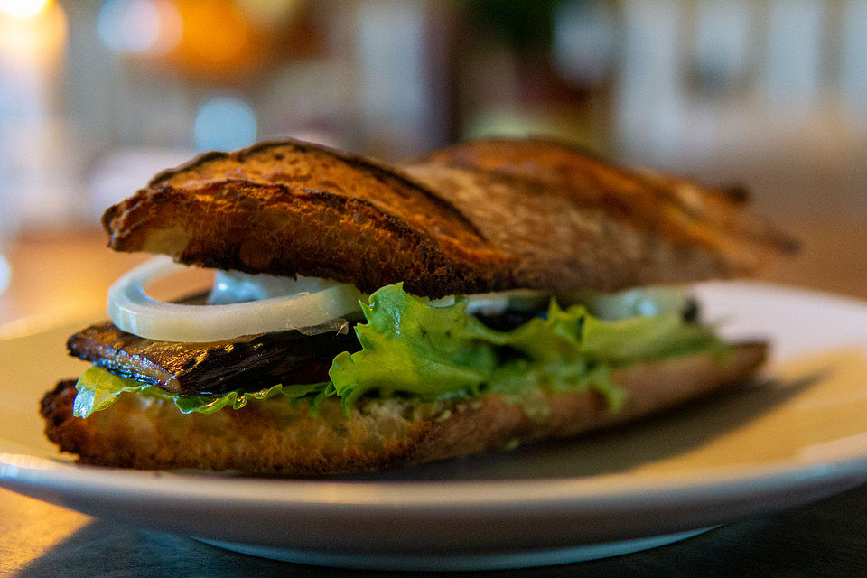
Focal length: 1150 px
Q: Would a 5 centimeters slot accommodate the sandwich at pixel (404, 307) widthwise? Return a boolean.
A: False
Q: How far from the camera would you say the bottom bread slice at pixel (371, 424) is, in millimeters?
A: About 258 millimeters from the camera.
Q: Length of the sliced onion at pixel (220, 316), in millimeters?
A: It comes to about 57 millimeters.
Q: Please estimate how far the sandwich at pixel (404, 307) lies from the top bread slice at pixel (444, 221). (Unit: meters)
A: That's roughly 0.036 meters.
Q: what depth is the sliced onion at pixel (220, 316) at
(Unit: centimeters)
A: Around 25.9 centimeters.
